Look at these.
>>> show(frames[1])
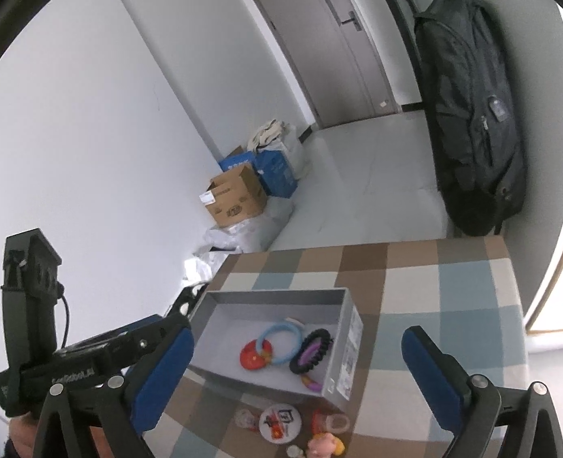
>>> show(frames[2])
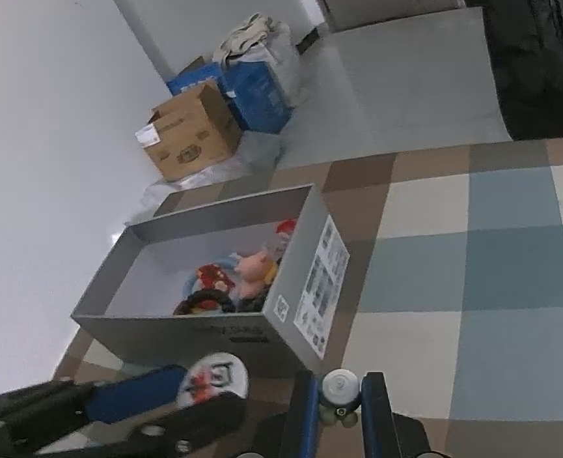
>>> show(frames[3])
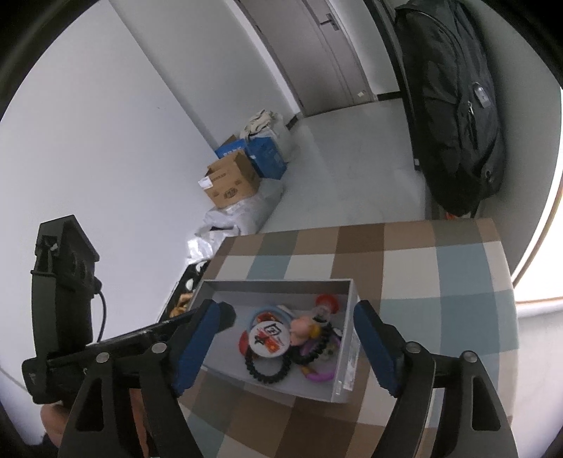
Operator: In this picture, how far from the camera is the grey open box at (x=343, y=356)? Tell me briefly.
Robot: It's about 13.1 cm away.
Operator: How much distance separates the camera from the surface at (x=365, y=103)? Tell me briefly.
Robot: Approximately 181.9 cm.
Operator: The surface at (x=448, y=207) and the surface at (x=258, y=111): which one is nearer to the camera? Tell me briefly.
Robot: The closer one is the surface at (x=448, y=207).
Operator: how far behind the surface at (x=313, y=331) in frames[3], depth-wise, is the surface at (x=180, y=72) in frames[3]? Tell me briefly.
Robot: Looks like 75.3 cm.
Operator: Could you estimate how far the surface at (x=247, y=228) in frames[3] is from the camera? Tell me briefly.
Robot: The surface at (x=247, y=228) in frames[3] sits about 106.8 cm away.
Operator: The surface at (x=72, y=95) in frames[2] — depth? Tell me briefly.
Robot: About 106.6 cm.
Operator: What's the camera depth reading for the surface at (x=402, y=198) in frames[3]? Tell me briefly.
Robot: It's 82.1 cm away.
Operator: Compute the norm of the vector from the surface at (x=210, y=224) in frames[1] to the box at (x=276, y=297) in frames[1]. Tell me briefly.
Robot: Straight line: 112.5 cm.
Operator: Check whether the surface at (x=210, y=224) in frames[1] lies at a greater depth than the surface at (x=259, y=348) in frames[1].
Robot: Yes
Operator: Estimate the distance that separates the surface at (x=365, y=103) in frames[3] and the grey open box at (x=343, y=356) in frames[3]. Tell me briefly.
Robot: approx 243.2 cm
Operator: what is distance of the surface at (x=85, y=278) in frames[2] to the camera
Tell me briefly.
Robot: Looks like 110.2 cm.
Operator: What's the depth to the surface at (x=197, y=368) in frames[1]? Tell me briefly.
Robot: The depth is 20.4 cm.
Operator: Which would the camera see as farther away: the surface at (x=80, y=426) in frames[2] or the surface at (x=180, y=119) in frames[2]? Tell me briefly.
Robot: That's the surface at (x=180, y=119) in frames[2].
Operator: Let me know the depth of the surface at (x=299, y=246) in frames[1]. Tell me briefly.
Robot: About 107.9 cm from the camera.
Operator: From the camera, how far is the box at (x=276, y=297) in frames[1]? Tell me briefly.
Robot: Looks like 24.6 cm.
